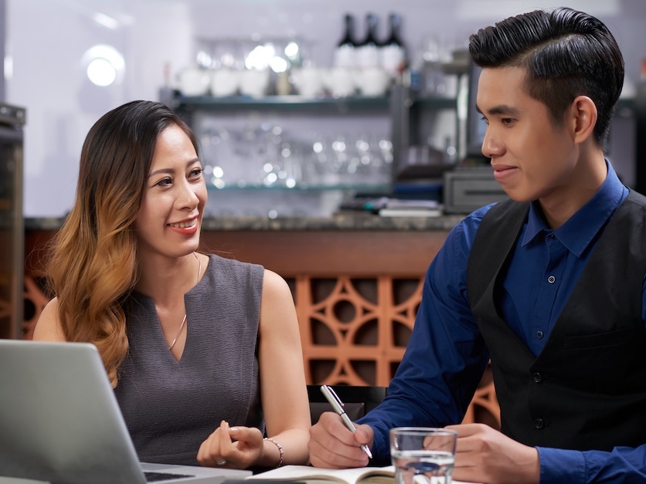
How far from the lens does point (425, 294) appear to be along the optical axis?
169 centimetres

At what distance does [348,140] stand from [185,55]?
1190mm

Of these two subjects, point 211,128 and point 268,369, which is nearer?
point 268,369

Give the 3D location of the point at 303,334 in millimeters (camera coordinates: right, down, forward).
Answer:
(-64, 300, 3098)

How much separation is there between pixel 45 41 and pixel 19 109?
2173mm

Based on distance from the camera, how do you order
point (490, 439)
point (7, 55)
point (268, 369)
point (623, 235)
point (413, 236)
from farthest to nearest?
point (7, 55)
point (413, 236)
point (268, 369)
point (623, 235)
point (490, 439)

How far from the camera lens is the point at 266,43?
5.50 meters

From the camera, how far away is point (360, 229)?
3.09 metres

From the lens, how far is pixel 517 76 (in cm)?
144

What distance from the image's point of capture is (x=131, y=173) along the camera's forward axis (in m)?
1.67

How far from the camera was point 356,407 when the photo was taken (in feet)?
5.38

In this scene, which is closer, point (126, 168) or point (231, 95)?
point (126, 168)

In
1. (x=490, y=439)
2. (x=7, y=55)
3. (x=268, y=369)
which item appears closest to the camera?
(x=490, y=439)

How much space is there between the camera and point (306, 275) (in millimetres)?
3138

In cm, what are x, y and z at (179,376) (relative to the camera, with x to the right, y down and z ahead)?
(-24, 23, 163)

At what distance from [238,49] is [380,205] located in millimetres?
2567

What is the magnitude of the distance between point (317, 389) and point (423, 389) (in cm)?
23

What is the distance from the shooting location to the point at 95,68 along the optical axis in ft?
18.2

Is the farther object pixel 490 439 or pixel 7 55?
pixel 7 55

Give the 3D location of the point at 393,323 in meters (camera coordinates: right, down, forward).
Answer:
(0.23, 0.26, 3.11)

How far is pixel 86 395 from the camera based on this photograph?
99 centimetres

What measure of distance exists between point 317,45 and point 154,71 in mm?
986

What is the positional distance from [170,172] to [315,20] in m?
4.05
